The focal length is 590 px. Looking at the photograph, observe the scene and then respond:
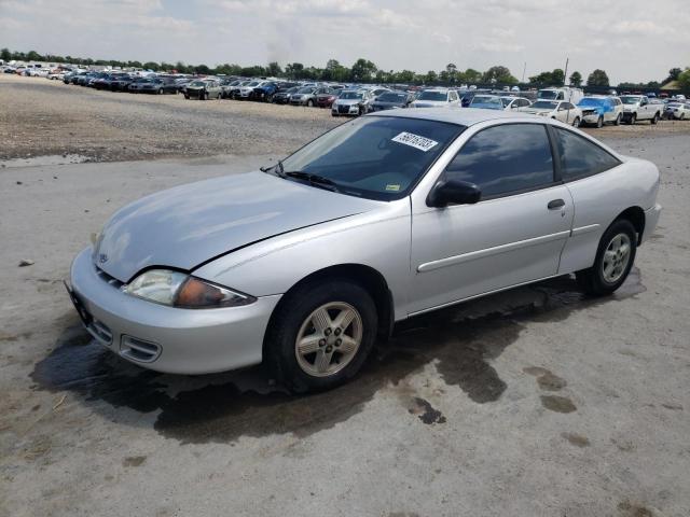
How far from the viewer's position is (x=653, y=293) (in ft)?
17.0

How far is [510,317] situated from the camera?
4.59 m

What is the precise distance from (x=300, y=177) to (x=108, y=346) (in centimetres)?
167

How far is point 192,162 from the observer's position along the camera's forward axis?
11789mm

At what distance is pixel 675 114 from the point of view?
131 feet

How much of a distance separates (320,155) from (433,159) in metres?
0.96

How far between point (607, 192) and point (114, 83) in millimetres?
50530

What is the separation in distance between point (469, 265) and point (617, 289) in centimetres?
209

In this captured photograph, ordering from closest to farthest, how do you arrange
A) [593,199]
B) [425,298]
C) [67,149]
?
[425,298] < [593,199] < [67,149]

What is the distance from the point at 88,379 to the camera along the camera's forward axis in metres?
3.48

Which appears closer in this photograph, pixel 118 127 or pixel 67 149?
pixel 67 149

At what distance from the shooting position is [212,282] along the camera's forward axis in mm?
2932

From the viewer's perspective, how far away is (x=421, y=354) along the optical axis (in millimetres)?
3910

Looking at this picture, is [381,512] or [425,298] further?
[425,298]

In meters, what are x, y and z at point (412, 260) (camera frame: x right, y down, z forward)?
(0.40, 0.01, 3.53)

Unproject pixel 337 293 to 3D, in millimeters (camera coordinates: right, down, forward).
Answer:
(-38, 192, 3232)

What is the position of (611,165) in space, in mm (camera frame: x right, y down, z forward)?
(2201, -769, 4871)

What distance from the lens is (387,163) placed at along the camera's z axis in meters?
3.89

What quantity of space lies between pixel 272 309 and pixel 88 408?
1.15 m

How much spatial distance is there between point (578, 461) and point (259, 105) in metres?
36.8

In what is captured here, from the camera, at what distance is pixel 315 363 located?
130 inches

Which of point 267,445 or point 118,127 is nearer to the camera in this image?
point 267,445

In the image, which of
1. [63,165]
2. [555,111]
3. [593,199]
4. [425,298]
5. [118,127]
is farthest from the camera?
[555,111]
